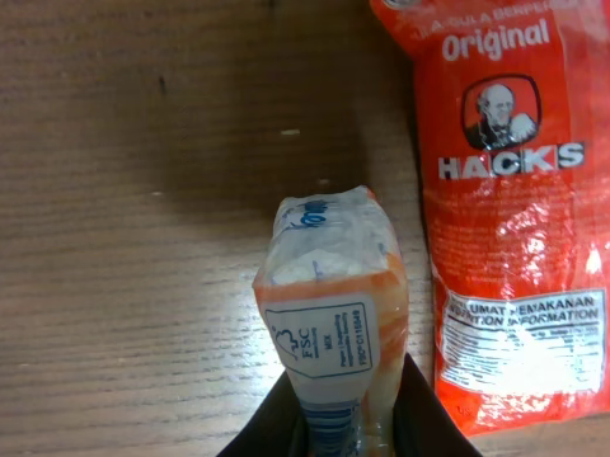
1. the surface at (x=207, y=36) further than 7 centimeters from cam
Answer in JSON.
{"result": true}
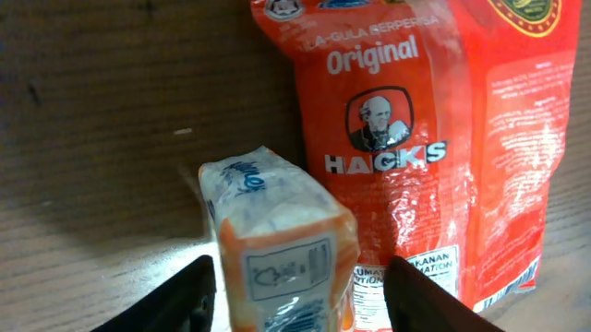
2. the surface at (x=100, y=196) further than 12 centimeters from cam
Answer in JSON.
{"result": false}
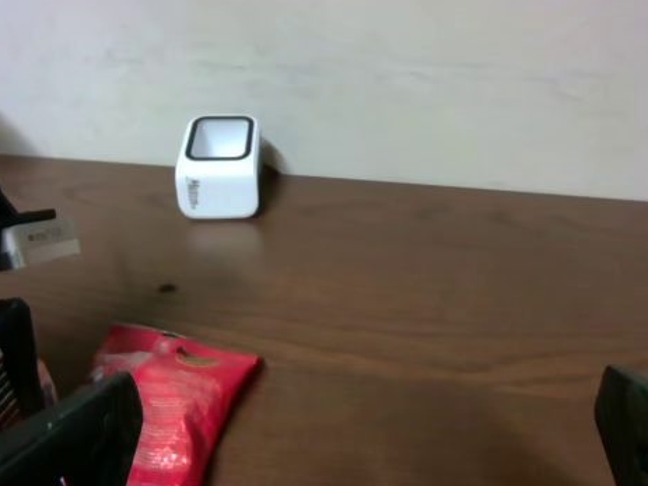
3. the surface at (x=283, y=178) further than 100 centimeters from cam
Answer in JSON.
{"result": false}
